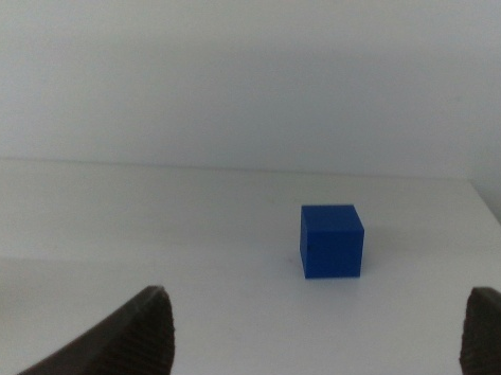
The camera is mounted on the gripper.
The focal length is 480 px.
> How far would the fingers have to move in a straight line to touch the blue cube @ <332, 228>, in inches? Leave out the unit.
11.8
